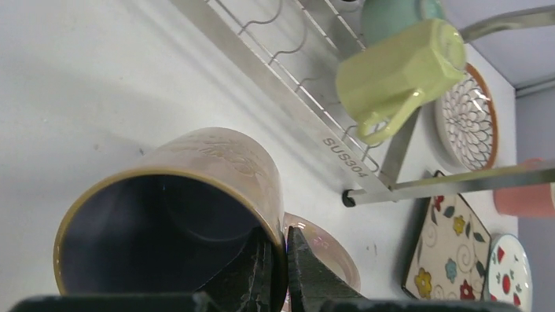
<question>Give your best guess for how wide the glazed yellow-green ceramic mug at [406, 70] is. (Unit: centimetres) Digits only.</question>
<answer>7.6</answer>
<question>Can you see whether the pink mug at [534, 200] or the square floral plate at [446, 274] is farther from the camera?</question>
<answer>pink mug</answer>
